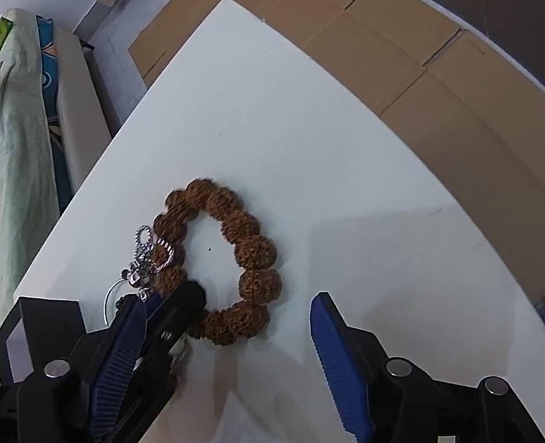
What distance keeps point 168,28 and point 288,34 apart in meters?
0.533

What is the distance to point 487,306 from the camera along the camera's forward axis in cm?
12.4

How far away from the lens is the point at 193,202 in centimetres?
20.9

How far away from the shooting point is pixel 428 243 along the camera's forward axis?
0.472 feet

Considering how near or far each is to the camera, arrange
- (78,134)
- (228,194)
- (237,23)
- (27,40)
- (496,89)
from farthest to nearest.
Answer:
1. (27,40)
2. (78,134)
3. (496,89)
4. (237,23)
5. (228,194)

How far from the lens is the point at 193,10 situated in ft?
3.306

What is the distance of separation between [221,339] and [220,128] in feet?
0.428

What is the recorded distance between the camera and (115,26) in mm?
1305

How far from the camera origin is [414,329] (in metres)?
0.141

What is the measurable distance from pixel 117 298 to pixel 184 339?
7.8 cm

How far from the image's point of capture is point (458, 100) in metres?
0.551

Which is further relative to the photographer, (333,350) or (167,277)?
(167,277)

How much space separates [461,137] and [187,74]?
1.622 feet

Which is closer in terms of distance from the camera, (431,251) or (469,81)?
(431,251)

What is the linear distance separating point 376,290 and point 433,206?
1.77 inches

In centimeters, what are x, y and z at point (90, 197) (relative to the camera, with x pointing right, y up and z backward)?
(-17.0, 2.2, -30.0)

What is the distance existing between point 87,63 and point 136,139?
4.391 feet

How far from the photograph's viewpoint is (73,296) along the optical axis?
0.292 metres

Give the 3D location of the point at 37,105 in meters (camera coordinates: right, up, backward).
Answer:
(-0.594, 0.299, -0.722)

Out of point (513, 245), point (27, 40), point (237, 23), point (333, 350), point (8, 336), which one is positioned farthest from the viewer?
point (27, 40)

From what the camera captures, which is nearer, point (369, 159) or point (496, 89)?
point (369, 159)

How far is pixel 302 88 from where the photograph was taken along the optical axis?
19.1cm

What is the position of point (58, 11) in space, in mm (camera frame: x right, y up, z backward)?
(-984, 1004, -1225)
